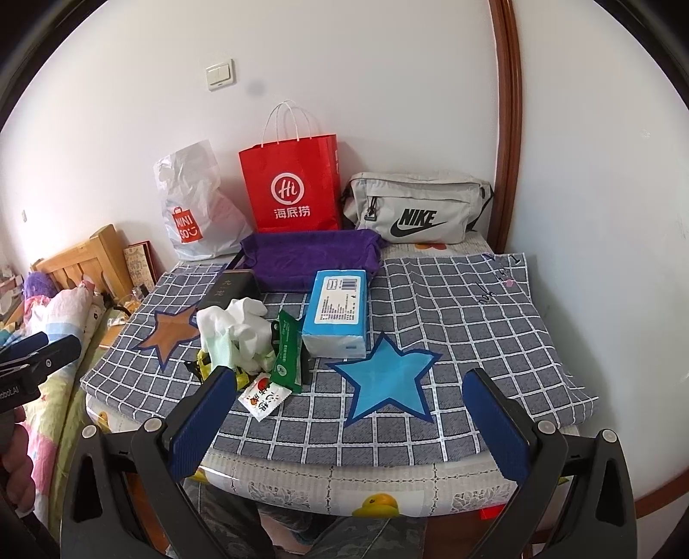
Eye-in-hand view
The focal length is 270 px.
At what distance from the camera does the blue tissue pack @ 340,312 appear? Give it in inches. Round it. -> 16in
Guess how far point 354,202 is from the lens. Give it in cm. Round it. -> 66cm
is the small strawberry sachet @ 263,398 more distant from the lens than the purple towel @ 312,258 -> nope
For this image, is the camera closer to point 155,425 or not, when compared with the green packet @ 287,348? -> yep
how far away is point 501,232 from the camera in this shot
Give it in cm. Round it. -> 73cm
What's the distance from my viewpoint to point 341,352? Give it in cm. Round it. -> 39cm
